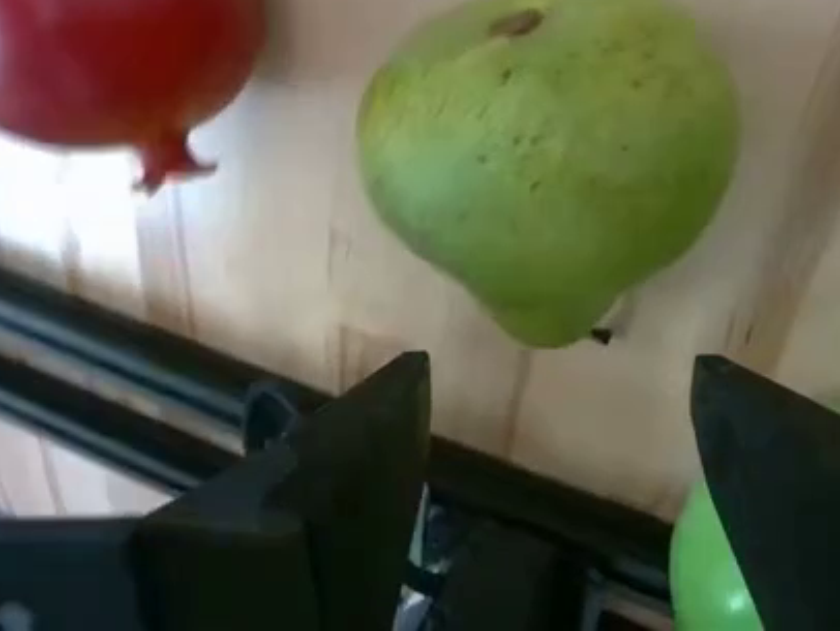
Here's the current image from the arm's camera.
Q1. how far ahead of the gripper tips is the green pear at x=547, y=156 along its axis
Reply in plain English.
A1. The along-axis distance from the fingertips to the green pear at x=547, y=156 works out to 1.1 centimetres.

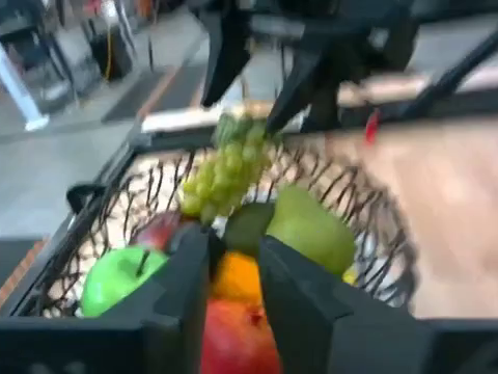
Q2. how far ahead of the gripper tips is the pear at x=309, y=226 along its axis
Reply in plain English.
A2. The along-axis distance from the fingertips to the pear at x=309, y=226 works out to 16.3 centimetres.

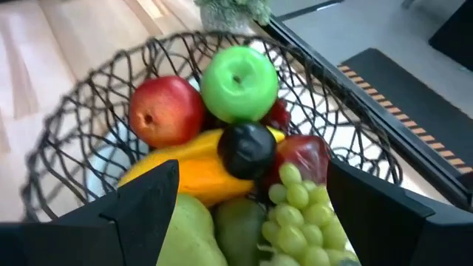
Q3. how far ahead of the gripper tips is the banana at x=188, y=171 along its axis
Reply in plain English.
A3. The along-axis distance from the fingertips to the banana at x=188, y=171 works out to 11.4 centimetres.

